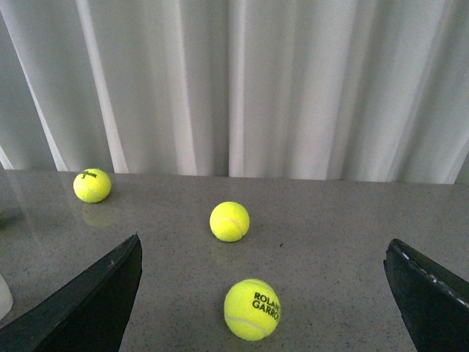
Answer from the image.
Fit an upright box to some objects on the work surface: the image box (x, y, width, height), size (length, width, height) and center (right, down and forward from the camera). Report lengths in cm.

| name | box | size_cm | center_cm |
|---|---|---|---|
| yellow tennis ball | [224, 279, 57, 62] | [5.9, 5.5, 6.1] | [2.0, 16.7, 34.1] |

